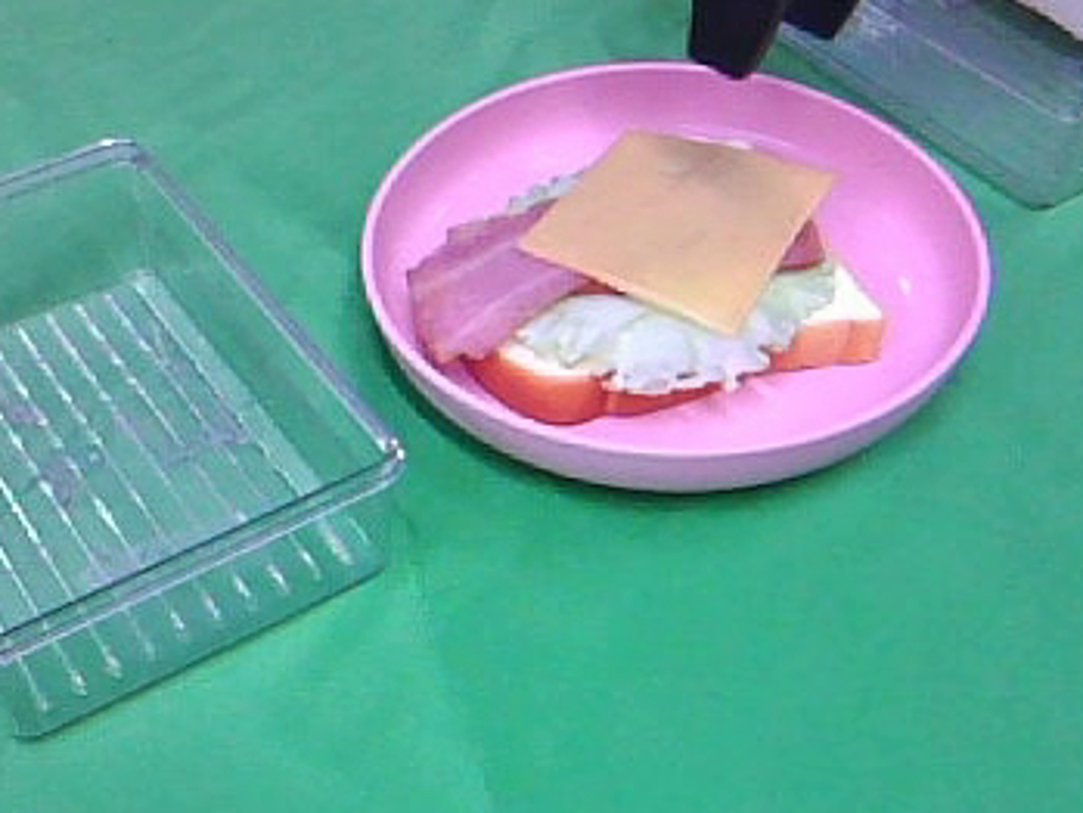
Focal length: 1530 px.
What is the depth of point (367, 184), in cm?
59.5
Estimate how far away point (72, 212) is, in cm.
53.5
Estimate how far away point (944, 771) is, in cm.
41.9
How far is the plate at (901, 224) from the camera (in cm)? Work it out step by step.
Physical size ~ 20.7 cm
Opposite edges: (364, 276), (988, 276)
Apparent size = 988 - 364 = 624 px
Depth = focal length * physical size / apparent size = 1530 * 20.7 / 624 = 50.8 cm
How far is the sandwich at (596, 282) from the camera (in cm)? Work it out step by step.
Physical size ~ 13.9 cm
Opposite edges: (418, 325), (817, 231)
Apparent size = sqrt((817 - 418)**2 + (325 - 231)**2) = 410 px
Depth = focal length * physical size / apparent size = 1530 * 13.9 / 410 = 51.9 cm
